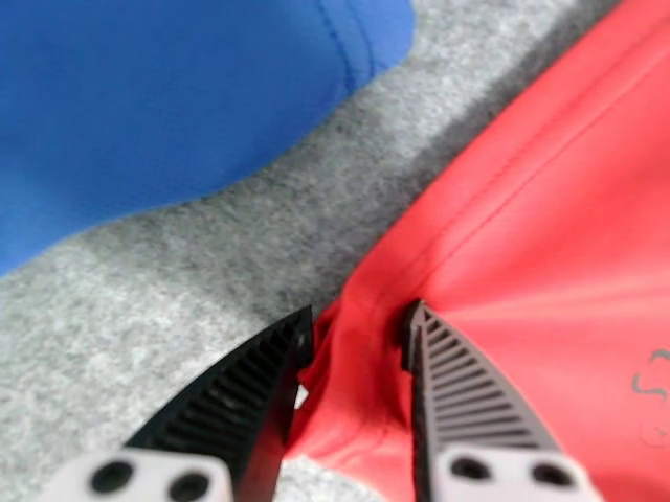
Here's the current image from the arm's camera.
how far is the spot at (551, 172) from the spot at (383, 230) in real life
4.1cm

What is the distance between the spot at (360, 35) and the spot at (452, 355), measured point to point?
6.9cm

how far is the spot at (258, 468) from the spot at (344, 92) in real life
7.8cm

